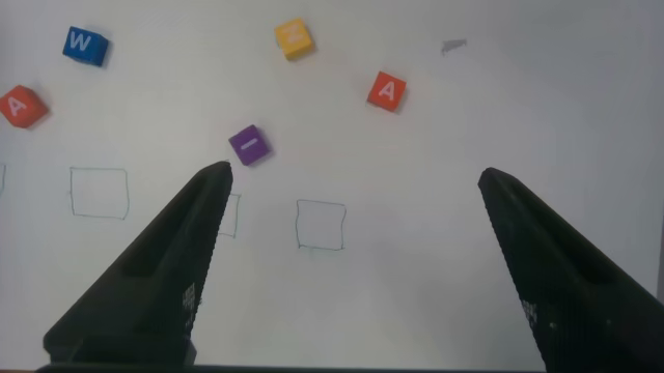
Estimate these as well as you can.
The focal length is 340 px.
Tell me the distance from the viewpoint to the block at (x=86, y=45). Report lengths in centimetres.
about 32.8cm

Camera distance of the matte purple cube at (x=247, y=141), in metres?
about 0.330m

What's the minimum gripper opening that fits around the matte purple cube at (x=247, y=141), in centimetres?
about 2.9cm

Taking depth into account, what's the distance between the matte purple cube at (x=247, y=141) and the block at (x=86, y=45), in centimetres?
about 18.5cm

